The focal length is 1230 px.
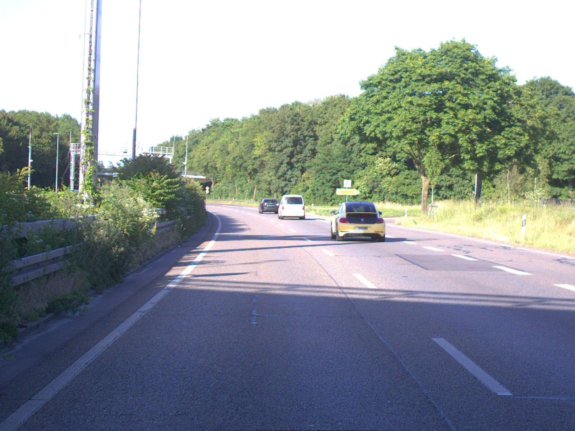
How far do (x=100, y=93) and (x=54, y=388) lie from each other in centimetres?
2086

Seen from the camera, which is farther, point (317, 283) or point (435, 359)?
point (317, 283)

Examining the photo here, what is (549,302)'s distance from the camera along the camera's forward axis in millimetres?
18344

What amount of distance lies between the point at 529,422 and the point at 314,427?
4.87 ft

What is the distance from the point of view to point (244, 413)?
28.3ft

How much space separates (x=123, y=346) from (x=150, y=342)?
0.44 meters

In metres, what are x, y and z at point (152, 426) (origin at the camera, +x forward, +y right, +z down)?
(8.21, -0.90, 1.39)

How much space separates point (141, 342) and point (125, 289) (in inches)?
273

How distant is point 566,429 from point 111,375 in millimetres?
4084

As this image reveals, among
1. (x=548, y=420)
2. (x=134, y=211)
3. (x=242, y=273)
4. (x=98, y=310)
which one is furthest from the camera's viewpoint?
(x=134, y=211)

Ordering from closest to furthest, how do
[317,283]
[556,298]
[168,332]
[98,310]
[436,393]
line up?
[436,393], [168,332], [98,310], [556,298], [317,283]

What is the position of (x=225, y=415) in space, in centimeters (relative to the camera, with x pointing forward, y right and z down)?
(859, -43, 139)

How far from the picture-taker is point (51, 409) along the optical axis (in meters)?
8.72

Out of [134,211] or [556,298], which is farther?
[134,211]

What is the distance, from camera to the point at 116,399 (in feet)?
30.1

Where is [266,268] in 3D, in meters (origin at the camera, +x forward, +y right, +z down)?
(25.85, -0.45, 1.11)

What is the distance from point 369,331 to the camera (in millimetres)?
14027

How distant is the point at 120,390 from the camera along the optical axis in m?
9.56

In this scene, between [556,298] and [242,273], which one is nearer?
[556,298]

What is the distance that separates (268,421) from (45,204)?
9.90m

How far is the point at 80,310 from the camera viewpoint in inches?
637

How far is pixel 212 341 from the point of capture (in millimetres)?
12904

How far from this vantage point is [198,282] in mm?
21654
